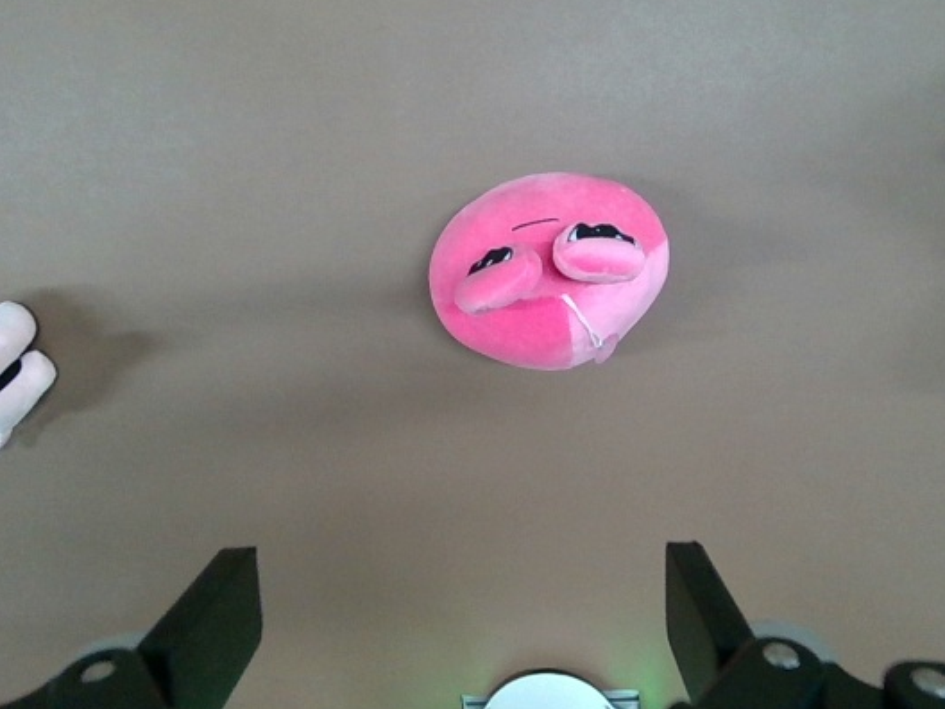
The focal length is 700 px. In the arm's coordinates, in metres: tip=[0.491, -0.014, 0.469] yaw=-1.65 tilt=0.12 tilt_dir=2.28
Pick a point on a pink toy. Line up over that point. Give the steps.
Pink toy: at (550, 265)
Where the gripper would land: (527, 298)
Error right in the picture ~ 0.016 m
Error up in the picture ~ 0.024 m
Picture right, in the arm's axes = (cos(yaw), sin(yaw)) = (cos(-1.65), sin(-1.65)) = (-0.079, -0.997)
Picture up, in the arm's axes = (-sin(yaw), cos(yaw)) = (0.997, -0.079)
Move = error right * picture right + error up * picture up = 0.016 * (-0.079, -0.997) + 0.024 * (0.997, -0.079) = (0.023, -0.018) m
New position = tip + move = (0.491, -0.014) + (0.023, -0.018) = (0.514, -0.032) m
Length of the move = sqrt(0.023**2 + (-0.018)**2) = 0.029 m
Lined up already (within 0.02 m)? 0.029 >= 0.02, so no
